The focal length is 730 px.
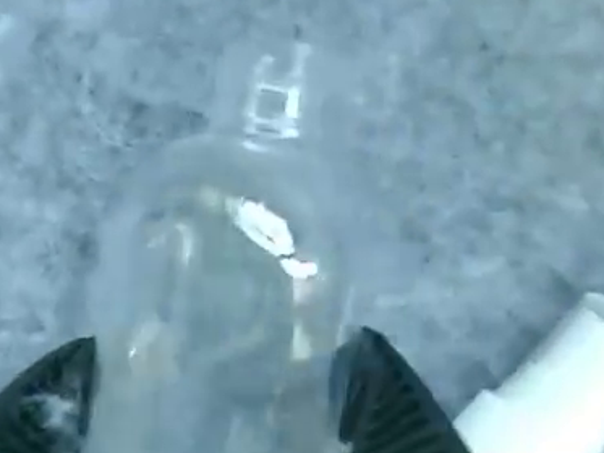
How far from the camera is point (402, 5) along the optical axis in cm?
12.6

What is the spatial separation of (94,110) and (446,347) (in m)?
0.075

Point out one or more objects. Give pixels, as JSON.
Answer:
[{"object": "clear bottle", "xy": [216, 303]}]

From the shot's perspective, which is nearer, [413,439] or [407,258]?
[413,439]

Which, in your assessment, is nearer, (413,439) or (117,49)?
(413,439)

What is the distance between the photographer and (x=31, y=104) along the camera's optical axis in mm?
130

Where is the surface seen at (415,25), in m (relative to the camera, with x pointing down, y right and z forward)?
(-0.034, 0.019, 0.126)

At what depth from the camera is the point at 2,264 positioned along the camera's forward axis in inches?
5.08

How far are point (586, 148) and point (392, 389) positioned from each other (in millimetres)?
54

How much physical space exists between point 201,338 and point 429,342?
40mm

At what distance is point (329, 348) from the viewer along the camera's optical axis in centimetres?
12.7

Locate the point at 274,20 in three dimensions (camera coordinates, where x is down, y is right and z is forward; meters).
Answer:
(-0.036, -0.005, 0.128)

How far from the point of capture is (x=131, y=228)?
5.09 inches

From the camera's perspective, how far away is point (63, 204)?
13.0 cm

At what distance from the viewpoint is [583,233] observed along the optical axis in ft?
0.422

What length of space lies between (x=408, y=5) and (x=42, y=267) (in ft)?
0.260

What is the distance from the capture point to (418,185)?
0.420ft
